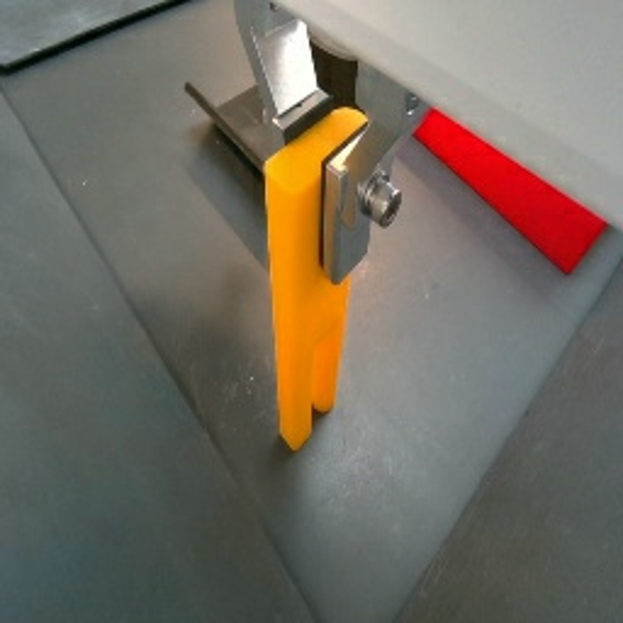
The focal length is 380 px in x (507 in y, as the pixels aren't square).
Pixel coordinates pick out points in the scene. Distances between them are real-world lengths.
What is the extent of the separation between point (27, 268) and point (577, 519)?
1.009 ft

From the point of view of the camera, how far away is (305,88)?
0.441 ft

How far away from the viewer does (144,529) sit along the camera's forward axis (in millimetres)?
161

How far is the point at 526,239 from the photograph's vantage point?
318mm

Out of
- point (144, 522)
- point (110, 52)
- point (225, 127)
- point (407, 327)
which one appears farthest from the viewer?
point (110, 52)

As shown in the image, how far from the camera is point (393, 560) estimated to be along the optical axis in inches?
8.18

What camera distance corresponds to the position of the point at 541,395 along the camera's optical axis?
0.24 metres

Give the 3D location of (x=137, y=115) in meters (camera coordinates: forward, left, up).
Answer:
(0.364, 0.161, 0.142)

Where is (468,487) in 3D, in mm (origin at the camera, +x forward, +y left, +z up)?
(227, -99, -80)

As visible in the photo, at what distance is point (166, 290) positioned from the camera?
0.28 metres

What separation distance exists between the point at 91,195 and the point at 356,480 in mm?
271

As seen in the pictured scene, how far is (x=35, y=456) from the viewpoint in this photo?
5.99 inches

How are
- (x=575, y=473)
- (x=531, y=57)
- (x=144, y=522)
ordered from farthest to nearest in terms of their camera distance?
(x=575, y=473)
(x=144, y=522)
(x=531, y=57)

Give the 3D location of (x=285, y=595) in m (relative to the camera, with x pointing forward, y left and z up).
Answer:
(0.184, 0.009, -0.104)

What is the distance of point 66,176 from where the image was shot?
32.3cm

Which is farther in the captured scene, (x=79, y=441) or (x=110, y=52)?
(x=110, y=52)

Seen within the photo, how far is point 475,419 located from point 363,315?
91mm

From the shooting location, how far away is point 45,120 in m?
0.35

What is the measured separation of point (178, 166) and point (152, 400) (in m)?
0.18

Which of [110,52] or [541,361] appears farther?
[110,52]

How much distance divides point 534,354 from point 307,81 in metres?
0.23

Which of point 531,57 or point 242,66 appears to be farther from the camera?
point 242,66

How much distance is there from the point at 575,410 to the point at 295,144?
0.21m
